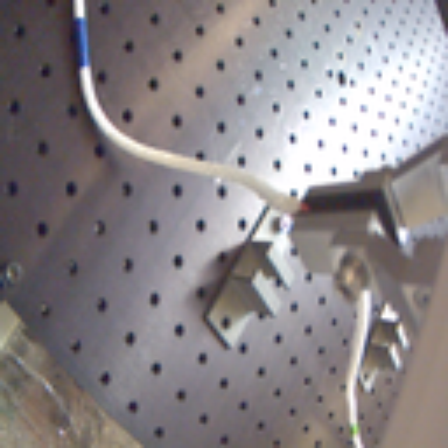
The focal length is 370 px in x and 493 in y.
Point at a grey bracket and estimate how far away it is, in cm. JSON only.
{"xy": [243, 302], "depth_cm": 26.6}
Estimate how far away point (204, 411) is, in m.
0.252
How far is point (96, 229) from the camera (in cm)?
21.6
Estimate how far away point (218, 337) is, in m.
0.257
